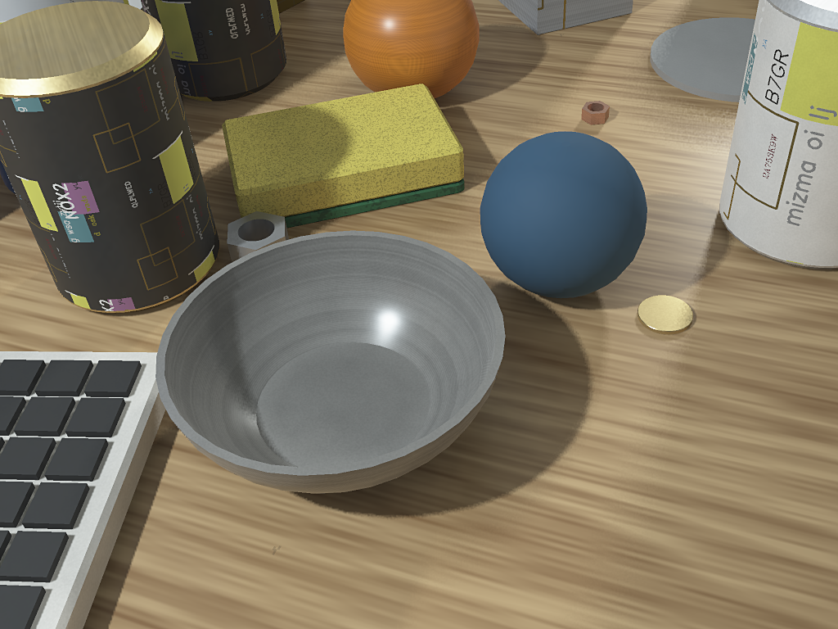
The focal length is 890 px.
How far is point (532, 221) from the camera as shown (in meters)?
0.33

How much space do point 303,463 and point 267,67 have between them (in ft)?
0.94

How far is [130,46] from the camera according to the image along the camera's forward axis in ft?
1.07

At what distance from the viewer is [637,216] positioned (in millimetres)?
339

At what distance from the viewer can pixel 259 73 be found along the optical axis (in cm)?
51.4

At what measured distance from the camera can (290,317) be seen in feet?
1.17

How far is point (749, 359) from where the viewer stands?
1.119 feet

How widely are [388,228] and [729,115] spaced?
0.649 feet

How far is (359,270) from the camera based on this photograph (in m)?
0.36

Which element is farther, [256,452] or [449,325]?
[449,325]

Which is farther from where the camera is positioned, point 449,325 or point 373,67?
point 373,67

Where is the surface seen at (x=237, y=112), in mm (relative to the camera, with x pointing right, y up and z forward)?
(-103, 115, 509)

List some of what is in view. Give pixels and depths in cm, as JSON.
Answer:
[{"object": "can", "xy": [103, 156], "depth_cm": 33.1}, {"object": "nut", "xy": [254, 232], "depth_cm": 41.1}]

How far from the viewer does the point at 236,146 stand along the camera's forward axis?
0.43 metres

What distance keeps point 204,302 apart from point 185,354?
0.89 inches

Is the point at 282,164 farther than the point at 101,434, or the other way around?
the point at 282,164

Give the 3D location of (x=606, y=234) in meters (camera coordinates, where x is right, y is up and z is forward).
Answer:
(0.070, 0.030, 0.332)

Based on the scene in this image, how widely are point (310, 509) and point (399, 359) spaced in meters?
0.07
